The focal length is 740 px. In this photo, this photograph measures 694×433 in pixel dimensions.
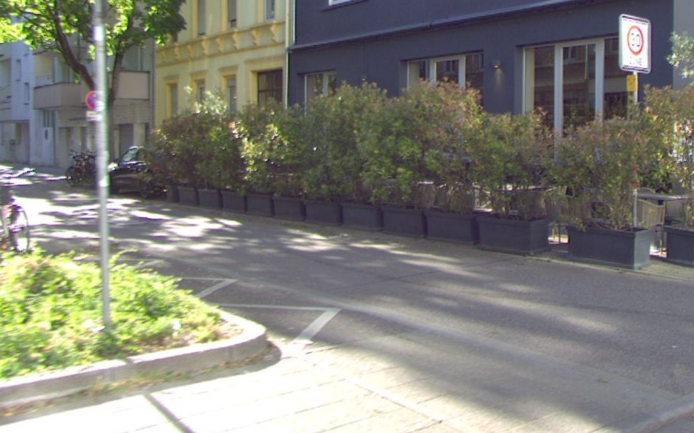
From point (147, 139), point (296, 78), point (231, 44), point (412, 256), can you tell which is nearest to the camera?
point (412, 256)

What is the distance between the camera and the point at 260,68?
2363 centimetres

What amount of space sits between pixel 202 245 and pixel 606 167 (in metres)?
5.92

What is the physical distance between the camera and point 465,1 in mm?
15876

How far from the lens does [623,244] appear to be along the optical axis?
28.9 ft

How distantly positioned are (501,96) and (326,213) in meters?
4.55

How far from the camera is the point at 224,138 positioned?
52.5 feet

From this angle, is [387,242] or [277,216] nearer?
[387,242]

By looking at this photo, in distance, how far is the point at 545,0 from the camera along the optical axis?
541 inches

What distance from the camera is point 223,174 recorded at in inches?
642

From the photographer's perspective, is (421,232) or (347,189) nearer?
(421,232)

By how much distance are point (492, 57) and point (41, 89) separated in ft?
96.1

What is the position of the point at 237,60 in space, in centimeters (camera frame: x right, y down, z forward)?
(-361, -496, 2433)

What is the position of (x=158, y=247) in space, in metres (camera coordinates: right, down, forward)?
(-2.76, 0.42, 11.15)

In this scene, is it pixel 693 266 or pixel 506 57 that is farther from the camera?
pixel 506 57

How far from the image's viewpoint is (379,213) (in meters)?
12.6

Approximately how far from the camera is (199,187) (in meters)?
18.1

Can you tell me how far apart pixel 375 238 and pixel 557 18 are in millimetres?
5975

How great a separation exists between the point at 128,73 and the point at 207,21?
534 centimetres

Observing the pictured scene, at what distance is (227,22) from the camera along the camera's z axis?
987 inches

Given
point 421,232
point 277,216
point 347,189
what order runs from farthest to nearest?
point 277,216 → point 347,189 → point 421,232

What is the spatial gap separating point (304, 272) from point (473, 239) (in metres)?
3.14

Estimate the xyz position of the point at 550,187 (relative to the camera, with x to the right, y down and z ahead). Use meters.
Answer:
(2.62, -0.36, 9.31)
